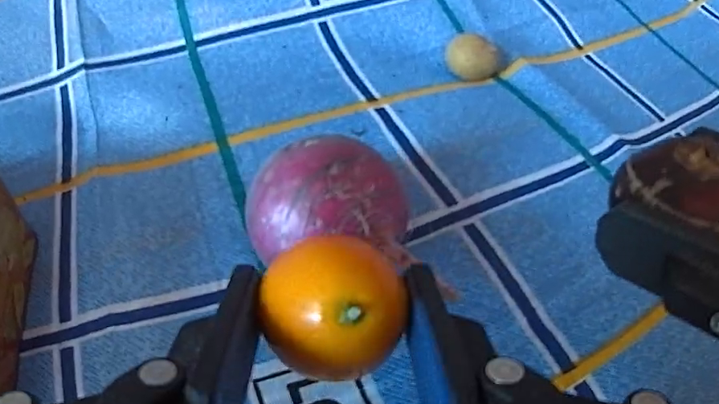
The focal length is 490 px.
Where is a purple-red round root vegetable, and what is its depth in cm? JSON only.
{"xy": [326, 197], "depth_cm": 13.8}
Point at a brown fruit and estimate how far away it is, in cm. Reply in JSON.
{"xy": [696, 189], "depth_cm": 9.0}
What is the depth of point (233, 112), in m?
0.238
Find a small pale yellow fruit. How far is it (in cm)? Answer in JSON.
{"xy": [472, 57], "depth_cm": 25.6}
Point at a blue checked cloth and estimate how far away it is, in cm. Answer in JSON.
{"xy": [153, 121], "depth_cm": 23.1}
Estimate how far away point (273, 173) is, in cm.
14.8
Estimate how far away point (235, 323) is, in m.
0.093
